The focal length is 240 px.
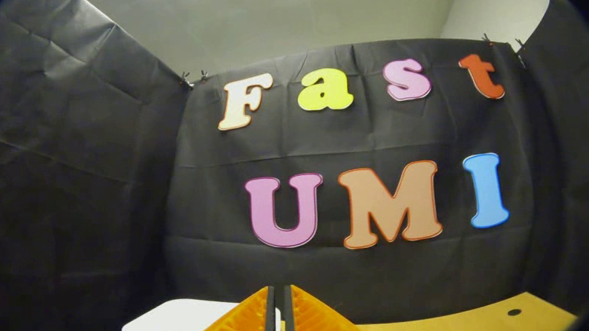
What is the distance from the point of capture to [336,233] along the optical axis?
797 mm

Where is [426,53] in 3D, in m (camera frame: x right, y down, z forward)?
(0.601, -0.575, 0.826)

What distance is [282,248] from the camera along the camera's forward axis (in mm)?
836

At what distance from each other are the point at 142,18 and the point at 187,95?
1395mm

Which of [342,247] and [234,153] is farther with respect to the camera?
[234,153]

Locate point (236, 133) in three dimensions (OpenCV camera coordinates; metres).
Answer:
(-0.263, -0.164, 1.040)

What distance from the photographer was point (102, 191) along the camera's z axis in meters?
0.617

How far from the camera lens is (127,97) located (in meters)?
0.742

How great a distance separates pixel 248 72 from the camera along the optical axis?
3.735ft

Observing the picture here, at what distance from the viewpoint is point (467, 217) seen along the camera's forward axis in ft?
2.112

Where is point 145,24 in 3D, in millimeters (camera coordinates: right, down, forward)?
(-1380, -1558, 1517)

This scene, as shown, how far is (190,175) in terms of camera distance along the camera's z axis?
1.027m

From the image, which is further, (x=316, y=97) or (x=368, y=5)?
(x=368, y=5)

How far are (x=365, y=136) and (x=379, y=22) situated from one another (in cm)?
168.8

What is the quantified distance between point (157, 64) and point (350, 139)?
0.985 metres

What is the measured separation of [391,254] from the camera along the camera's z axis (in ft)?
2.345

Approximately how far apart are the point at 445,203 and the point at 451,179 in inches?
3.93

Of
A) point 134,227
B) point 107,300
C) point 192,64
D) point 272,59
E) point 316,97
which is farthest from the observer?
point 192,64

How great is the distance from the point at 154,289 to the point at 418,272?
108.3 centimetres

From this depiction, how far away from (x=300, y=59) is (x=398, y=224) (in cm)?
93.9

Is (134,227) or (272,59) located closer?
(134,227)

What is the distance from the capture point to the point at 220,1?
146.1 centimetres

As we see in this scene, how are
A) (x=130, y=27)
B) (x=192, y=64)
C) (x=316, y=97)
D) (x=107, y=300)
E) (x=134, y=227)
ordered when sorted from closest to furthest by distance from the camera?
(x=107, y=300) → (x=134, y=227) → (x=316, y=97) → (x=130, y=27) → (x=192, y=64)
